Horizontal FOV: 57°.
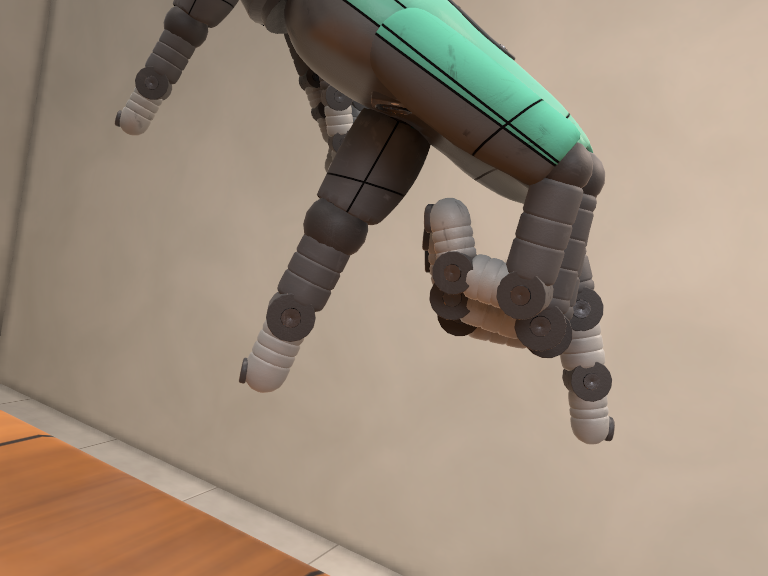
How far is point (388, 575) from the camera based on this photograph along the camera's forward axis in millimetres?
1708

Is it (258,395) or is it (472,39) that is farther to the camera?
(258,395)

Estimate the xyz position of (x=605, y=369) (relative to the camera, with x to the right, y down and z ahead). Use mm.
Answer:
(77, 28, 246)

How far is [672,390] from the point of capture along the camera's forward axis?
144.1 cm

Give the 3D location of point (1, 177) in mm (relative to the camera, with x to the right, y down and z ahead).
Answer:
(-1223, -353, 2259)

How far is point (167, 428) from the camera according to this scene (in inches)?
81.12

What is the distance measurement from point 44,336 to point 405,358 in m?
1.294

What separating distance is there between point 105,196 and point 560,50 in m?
1.405

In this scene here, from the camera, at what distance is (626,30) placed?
4.829 feet

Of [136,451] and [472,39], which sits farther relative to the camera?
[136,451]

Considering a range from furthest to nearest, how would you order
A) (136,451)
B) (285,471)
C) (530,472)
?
(136,451), (285,471), (530,472)

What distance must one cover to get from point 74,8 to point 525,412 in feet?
6.032

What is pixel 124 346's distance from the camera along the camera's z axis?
2134 millimetres

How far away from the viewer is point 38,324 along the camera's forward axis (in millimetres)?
2307

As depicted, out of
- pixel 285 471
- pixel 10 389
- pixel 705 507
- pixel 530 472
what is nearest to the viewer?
pixel 705 507

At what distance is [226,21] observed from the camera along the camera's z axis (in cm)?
194.3

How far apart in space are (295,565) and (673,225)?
1.376 m

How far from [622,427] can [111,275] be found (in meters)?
1.527

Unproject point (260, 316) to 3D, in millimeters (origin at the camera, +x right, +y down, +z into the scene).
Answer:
(-333, 77, 1905)

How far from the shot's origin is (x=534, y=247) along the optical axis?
0.629 ft

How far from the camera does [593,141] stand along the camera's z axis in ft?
4.938

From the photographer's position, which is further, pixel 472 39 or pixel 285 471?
pixel 285 471

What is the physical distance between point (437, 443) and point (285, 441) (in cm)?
43.7
